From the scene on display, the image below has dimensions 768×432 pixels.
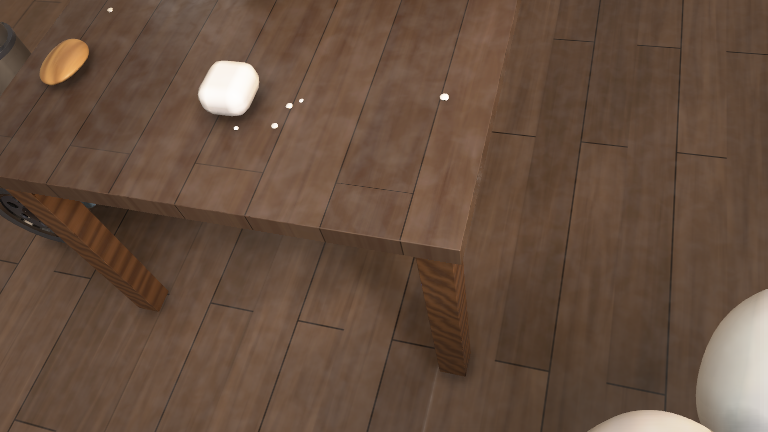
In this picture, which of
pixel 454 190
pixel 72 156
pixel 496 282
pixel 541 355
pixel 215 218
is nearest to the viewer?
pixel 454 190

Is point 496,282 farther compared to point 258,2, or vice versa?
point 496,282

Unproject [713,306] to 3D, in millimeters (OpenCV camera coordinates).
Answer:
(860, 236, 1673)

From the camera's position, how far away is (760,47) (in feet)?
6.917

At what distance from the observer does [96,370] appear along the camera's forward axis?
72.00 inches

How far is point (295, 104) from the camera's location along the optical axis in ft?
4.058

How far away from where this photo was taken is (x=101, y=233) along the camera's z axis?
5.272 feet

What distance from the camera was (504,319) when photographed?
5.694 ft

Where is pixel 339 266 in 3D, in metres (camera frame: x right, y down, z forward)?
(-0.132, 0.149, 1.896)

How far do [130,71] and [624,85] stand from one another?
5.013 feet

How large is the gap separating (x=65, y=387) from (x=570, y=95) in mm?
1781

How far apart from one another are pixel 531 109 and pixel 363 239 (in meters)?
1.223

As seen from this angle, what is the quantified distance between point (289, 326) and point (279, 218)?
78.5 cm

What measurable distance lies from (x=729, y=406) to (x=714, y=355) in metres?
0.055

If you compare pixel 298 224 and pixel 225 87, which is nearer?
pixel 298 224

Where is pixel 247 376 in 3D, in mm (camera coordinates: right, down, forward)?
(-374, 439, 1754)

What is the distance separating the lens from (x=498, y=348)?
169.5 centimetres

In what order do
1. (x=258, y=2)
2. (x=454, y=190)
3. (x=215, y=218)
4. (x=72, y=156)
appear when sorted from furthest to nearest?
(x=258, y=2) → (x=72, y=156) → (x=215, y=218) → (x=454, y=190)

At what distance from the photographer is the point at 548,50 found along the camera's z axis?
2236 millimetres

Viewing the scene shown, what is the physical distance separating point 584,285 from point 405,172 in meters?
0.862

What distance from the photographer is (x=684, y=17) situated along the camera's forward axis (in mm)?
2227

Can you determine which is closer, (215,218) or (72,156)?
(215,218)

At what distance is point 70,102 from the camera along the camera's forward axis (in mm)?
1331
